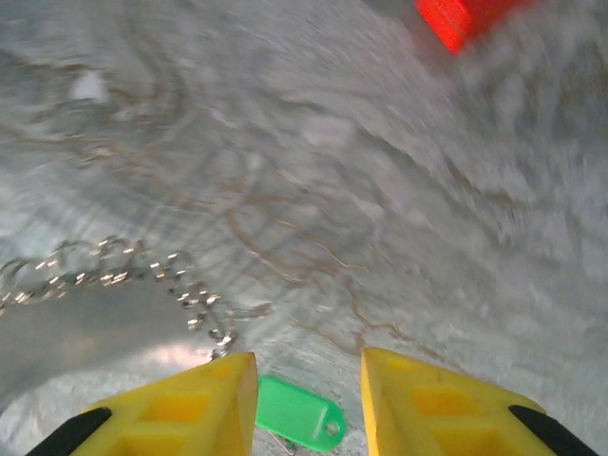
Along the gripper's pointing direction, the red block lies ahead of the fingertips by 3.7 in.
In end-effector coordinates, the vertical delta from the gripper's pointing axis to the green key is 2.9 in down.
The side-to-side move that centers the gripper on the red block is 2.3 in right.
